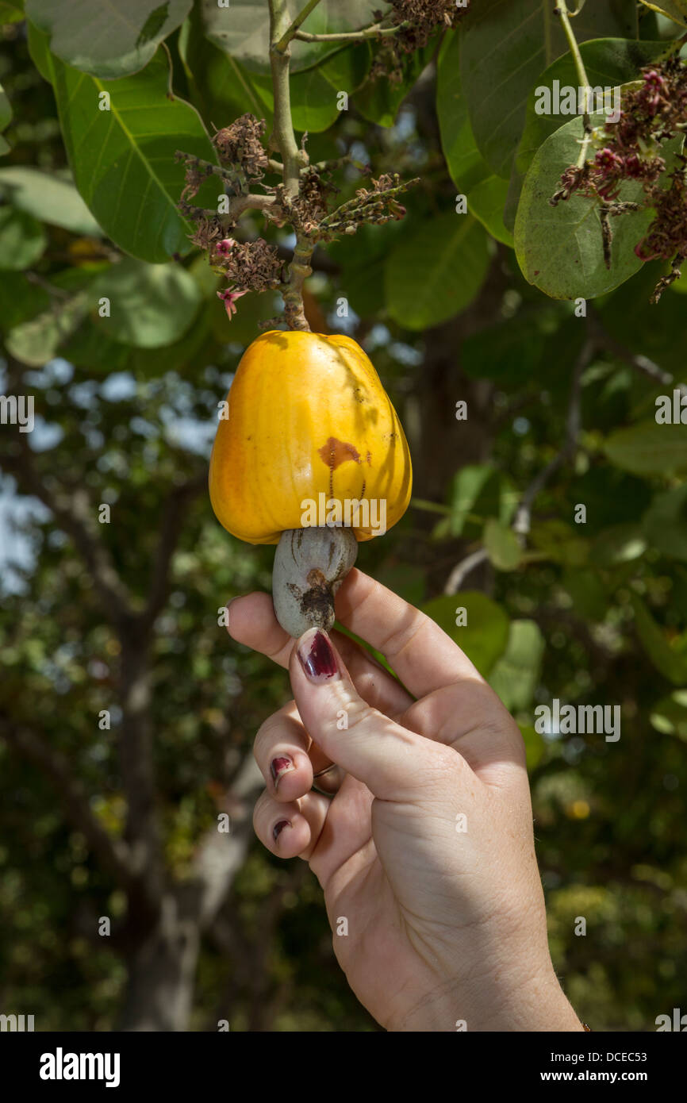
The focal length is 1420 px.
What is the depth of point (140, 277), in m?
0.714
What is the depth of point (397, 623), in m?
0.547
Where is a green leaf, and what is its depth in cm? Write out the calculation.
Location: (132, 153)
Opposite edges: (34, 30), (173, 255)
Span in pixels = sqrt((173 - 34)^2 + (255 - 30)^2) = 264 px
Actual span ≈ 9.4 cm
Depth = focal length * actual span / span in pixels = 1420 * 9.4 / 264 = 50.6 cm
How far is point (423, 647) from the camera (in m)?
0.548
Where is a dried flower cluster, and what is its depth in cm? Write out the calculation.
Location: (276, 208)
Opposite edges: (178, 208), (401, 217)
Span in pixels = sqrt((401 - 178)^2 + (217 - 208)^2) = 223 px
Actual span ≈ 6.4 cm
Depth = focal length * actual span / span in pixels = 1420 * 6.4 / 223 = 40.8 cm
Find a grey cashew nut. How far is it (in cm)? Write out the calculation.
Location: (310, 576)
Opposite edges: (289, 634), (328, 526)
Span in pixels = sqrt((328 - 289)^2 + (634 - 526)^2) = 115 px
Actual span ≈ 3.6 cm
Depth = focal length * actual span / span in pixels = 1420 * 3.6 / 115 = 44.5 cm
